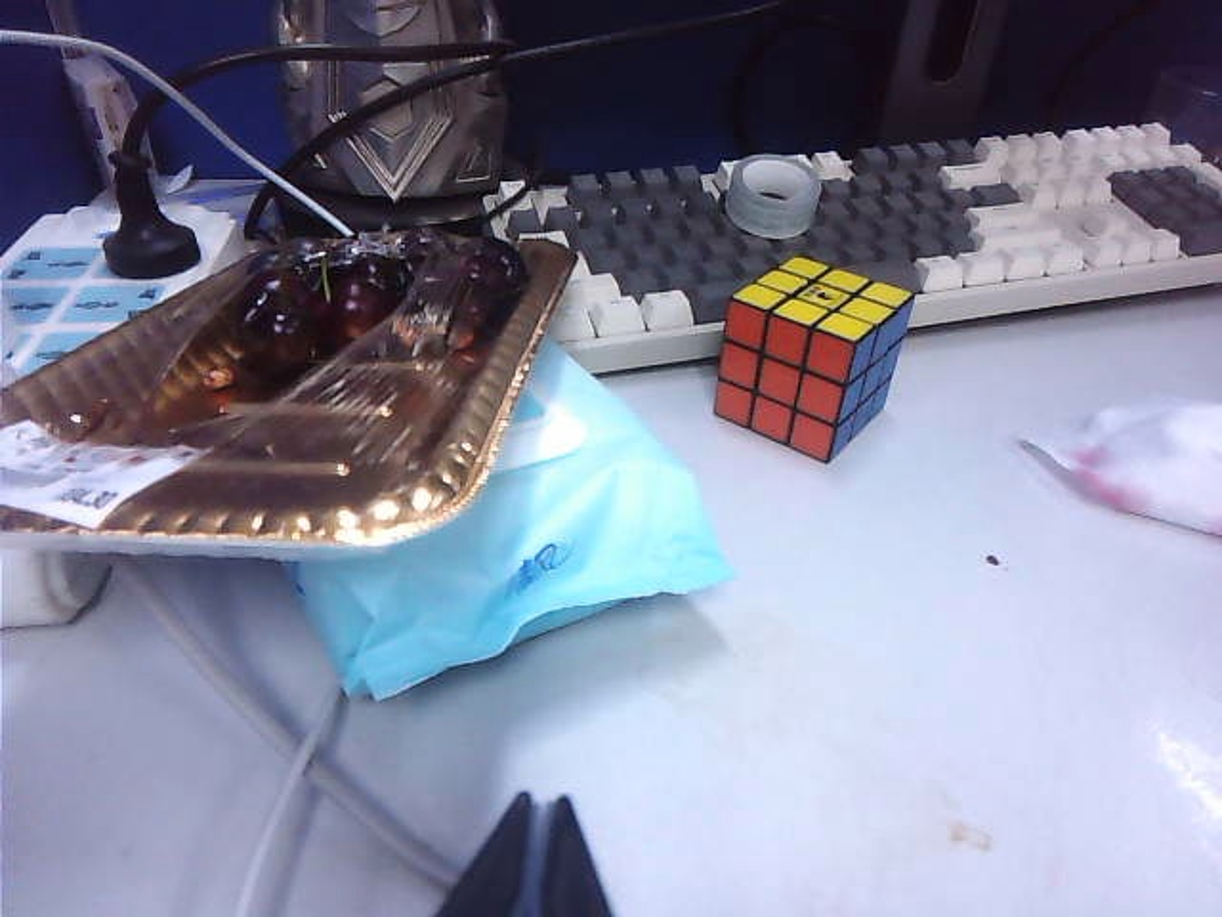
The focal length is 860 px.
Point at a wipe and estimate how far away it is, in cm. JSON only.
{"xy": [587, 520], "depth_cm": 24.8}
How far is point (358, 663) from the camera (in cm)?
23.2
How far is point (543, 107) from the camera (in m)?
0.557
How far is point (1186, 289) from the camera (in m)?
0.477
